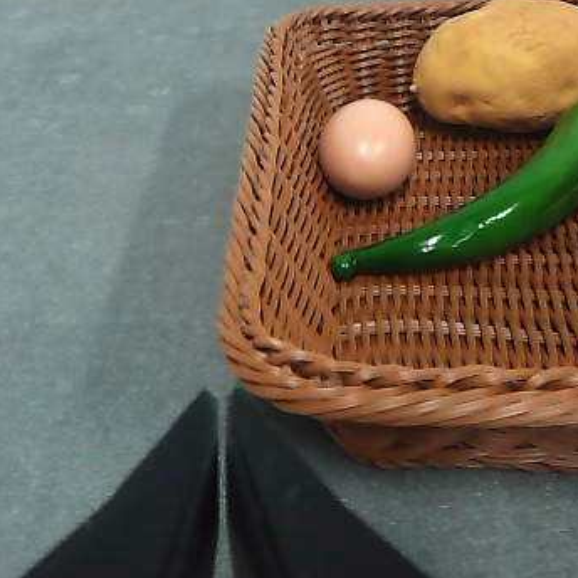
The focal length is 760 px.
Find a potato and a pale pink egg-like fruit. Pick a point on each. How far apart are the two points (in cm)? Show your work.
Potato: at (513, 61), depth ≈ 35.4 cm
Pale pink egg-like fruit: at (365, 147), depth ≈ 33.1 cm
Gap in the image plane ≈ 8.4 cm
Depth gap = 35.4 − 33.1 = 2.3 cm
Total distance = √(gap in the image plane² + depth gap²) = √(8.4² + 2.3²) = 8.7 cm
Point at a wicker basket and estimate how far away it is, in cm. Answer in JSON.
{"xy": [311, 382], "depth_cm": 19.8}
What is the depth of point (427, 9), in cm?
41.1
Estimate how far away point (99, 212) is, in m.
0.390
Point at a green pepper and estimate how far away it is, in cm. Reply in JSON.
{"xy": [496, 205], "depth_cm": 30.2}
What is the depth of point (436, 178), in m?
0.367
